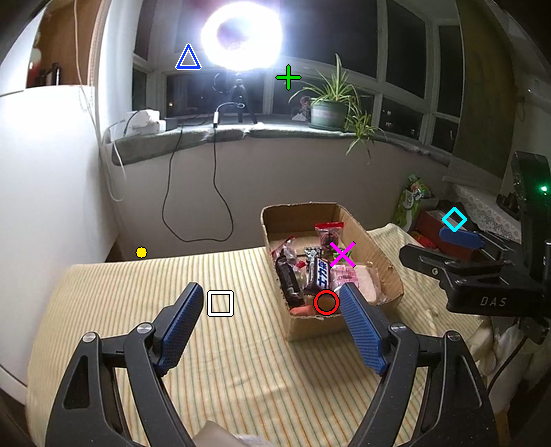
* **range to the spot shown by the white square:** 29 centimeters
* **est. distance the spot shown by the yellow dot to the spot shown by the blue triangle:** 115 centimeters
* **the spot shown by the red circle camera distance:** 25 centimeters
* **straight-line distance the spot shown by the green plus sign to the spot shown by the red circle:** 138 centimeters
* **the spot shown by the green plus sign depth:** 111 centimeters
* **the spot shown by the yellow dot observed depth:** 67 centimeters
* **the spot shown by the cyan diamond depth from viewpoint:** 75 centimeters
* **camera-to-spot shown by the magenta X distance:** 35 centimeters
